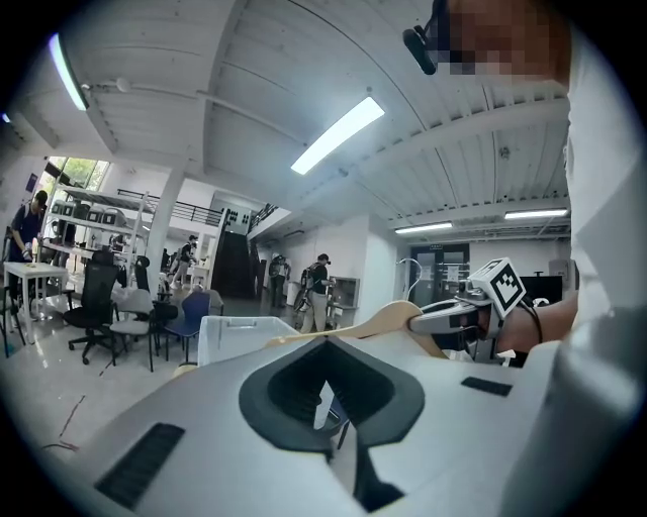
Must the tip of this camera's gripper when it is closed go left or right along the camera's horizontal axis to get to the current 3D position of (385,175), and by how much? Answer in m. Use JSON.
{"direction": "right", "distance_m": 0.978}

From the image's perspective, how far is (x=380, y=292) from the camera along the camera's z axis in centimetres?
342.2

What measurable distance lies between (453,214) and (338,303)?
10.243 feet

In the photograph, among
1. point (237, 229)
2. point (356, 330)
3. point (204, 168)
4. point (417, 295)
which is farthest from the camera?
point (237, 229)

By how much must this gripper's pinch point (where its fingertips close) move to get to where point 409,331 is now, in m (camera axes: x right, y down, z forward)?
(0.132, 0.065, 0.101)

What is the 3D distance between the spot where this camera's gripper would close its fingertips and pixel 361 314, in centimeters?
320.4

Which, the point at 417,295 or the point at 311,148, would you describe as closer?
the point at 311,148

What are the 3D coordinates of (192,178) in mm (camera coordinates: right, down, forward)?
(-2347, -1452, 2076)

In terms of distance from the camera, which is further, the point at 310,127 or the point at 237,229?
the point at 237,229

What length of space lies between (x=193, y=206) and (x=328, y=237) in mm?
7067

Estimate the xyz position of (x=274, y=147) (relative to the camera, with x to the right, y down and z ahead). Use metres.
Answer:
(-0.667, -1.545, 1.807)

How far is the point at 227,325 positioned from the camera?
72.0 cm

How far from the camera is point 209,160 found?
1973 millimetres

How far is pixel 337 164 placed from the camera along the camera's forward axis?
2.047 metres

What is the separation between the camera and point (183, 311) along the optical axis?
1.523 metres

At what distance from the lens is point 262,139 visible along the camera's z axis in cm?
165.3

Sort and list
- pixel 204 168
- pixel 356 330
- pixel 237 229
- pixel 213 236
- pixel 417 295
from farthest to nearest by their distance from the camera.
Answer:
pixel 237 229, pixel 213 236, pixel 417 295, pixel 204 168, pixel 356 330

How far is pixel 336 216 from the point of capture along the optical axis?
3.806 m

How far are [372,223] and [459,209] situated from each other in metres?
1.879

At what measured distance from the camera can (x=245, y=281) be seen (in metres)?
5.080

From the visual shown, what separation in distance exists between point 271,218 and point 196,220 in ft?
16.702

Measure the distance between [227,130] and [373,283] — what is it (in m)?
3.718

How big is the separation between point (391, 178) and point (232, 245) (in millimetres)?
6305

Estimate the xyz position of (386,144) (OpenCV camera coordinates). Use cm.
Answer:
(78.9, -139.4, 153.6)

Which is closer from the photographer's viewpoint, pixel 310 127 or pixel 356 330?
pixel 356 330

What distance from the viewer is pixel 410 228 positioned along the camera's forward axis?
285.1cm

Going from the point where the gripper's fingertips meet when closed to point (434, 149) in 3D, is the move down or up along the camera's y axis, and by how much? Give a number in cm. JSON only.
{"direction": "up", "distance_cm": 139.6}
